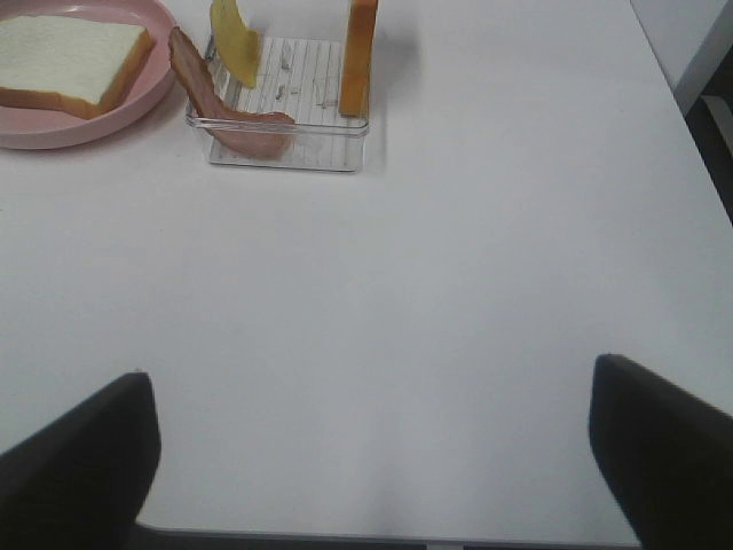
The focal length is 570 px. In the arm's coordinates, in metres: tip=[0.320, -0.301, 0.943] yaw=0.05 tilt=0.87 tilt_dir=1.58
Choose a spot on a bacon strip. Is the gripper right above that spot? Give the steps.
Bacon strip: at (266, 146)
Where the gripper would land: (336, 506)
Offset right in the image: about -0.057 m
Offset up in the image: about 0.252 m
Image right, in the arm's axes = (cos(yaw), sin(yaw)) = (cos(0.05), sin(0.05)) = (0.999, 0.050)
Image up, in the arm's axes = (-sin(yaw), cos(yaw)) = (-0.050, 0.999)
Move = offset right * image right + offset up * image up = -0.057 * (0.999, 0.050) + 0.252 * (-0.050, 0.999) = (-0.070, 0.249) m
Target = tip + move = (0.320, -0.301) + (-0.070, 0.249) = (0.250, -0.052) m
Distance to move = sqrt((-0.070)^2 + 0.249^2) = 0.259 m
Lined up (within 0.02 m)? 0.259 >= 0.02, so no
